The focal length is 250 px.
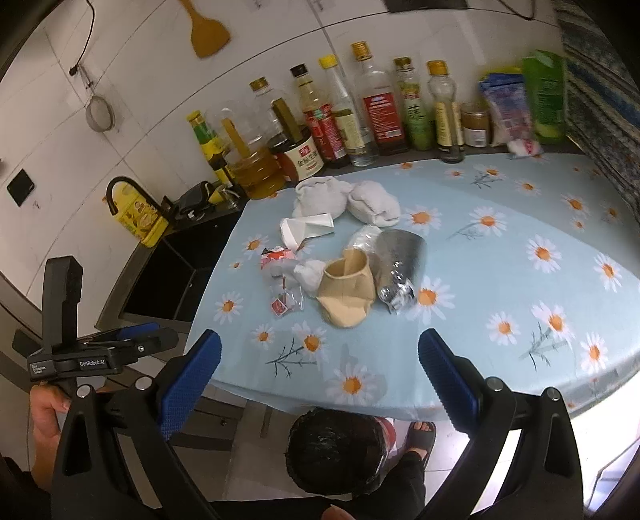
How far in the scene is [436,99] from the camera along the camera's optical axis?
1.034 feet

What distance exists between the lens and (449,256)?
288mm

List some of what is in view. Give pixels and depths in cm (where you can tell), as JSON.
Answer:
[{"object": "light blue daisy tablecloth", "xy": [499, 255], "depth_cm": 25.4}, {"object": "tan crumpled paper bag", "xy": [347, 289], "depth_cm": 24.9}, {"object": "silver foil pouch", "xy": [397, 264], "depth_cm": 24.9}, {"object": "wooden spatula", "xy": [206, 30]}]

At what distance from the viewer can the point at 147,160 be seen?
0.634m

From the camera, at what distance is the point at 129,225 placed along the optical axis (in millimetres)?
636

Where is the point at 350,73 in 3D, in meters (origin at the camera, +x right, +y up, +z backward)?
(0.069, 0.394, -0.387)

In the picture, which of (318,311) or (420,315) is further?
(318,311)

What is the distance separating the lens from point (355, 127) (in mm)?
413

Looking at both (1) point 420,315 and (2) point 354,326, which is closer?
(1) point 420,315

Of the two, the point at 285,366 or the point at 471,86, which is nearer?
the point at 285,366

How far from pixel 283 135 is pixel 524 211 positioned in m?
0.472

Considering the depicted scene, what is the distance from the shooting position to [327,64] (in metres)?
0.328

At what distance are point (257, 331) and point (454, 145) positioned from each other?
46.2 centimetres

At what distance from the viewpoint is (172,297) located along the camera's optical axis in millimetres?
748

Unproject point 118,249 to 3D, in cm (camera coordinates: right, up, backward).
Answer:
(-67.6, 5.4, -63.5)

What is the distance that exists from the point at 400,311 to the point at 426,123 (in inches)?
15.15

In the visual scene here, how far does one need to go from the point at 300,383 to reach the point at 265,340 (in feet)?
0.277

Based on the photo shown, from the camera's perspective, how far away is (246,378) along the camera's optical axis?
296 millimetres
